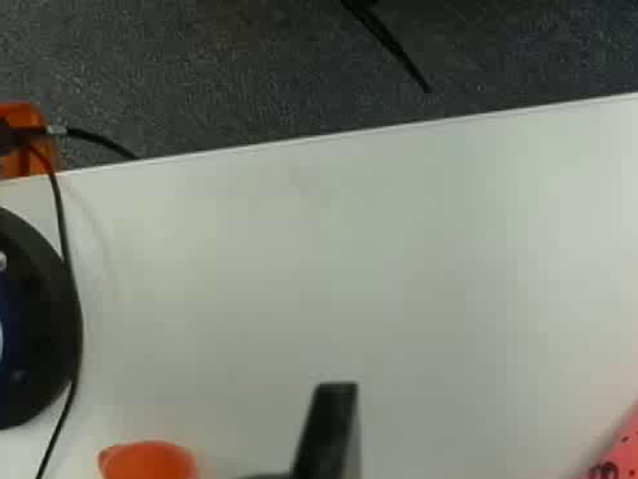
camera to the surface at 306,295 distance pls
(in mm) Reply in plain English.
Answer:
The estimated depth of the surface at 306,295 from the camera is 611 mm.
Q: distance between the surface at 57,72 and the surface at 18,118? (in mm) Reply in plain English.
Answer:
distance from the surface at 57,72 to the surface at 18,118 is roughly 817 mm
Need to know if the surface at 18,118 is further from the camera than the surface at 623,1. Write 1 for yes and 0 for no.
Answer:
0
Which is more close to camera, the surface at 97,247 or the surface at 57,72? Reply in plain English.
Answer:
Of the surface at 97,247 and the surface at 57,72, the one in front from the camera's view is the surface at 97,247.
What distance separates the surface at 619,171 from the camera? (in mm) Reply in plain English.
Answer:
Looking through the camera, the surface at 619,171 is about 546 mm away.
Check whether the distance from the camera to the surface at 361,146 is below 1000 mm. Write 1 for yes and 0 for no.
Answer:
1
